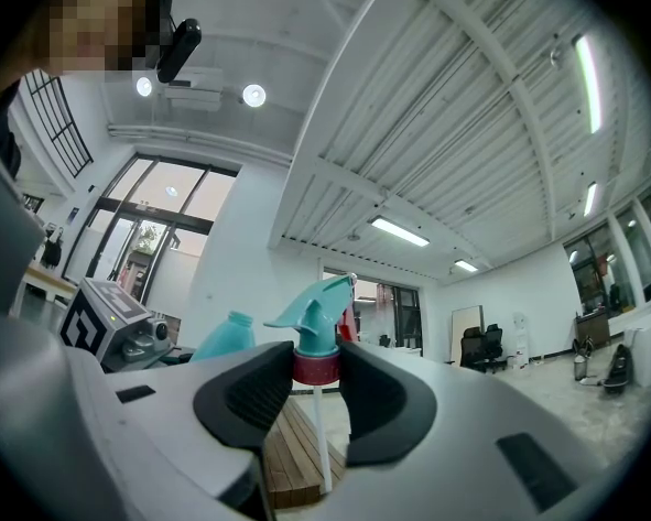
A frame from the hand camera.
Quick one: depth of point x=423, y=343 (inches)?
About 154.3 in.
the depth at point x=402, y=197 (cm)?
About 211.4 cm.
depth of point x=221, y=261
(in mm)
About 2591 mm.
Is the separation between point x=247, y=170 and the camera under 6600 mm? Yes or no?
Yes.
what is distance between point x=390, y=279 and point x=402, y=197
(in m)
About 2.435 m.
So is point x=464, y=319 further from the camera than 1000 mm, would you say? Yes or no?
Yes.
